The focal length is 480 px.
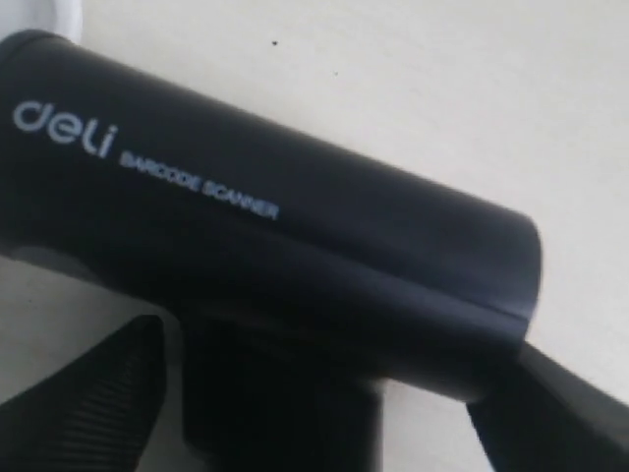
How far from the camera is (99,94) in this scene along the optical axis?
0.079 meters

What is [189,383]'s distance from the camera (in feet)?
0.338

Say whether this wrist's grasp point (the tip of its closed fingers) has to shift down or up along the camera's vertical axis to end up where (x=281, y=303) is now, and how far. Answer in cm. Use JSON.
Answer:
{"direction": "up", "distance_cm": 1.8}

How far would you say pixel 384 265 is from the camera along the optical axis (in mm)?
77

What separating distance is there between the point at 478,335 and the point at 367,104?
0.086 m

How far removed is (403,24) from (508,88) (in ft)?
0.127

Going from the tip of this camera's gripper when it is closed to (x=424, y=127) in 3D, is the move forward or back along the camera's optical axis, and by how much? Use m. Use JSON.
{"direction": "forward", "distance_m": 0.027}

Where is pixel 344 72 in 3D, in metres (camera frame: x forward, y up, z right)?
(0.149, 0.044, 0.010)

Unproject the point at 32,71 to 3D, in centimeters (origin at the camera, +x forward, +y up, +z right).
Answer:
(7.8, 2.3, -4.5)

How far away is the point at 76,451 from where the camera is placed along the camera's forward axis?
78 mm

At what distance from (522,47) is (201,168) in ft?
0.404

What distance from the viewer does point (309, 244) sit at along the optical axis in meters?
0.076

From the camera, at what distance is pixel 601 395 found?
0.083 meters

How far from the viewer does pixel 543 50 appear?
155 mm

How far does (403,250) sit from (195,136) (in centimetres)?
3.9

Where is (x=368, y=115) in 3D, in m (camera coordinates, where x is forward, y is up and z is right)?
(0.147, 0.031, 0.017)

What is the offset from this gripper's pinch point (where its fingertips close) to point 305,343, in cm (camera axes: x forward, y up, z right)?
(-3.3, 0.9, -0.1)

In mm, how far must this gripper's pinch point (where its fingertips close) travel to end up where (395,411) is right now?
33

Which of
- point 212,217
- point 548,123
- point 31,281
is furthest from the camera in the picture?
point 548,123

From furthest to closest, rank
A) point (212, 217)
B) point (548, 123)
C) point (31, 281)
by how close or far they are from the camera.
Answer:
point (548, 123)
point (31, 281)
point (212, 217)

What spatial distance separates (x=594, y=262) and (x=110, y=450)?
0.135 meters

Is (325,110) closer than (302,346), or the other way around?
(302,346)

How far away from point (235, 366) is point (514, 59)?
0.413 ft

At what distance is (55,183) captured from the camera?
7.5 centimetres

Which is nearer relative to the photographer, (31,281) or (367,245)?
(367,245)

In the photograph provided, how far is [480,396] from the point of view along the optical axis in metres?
0.090
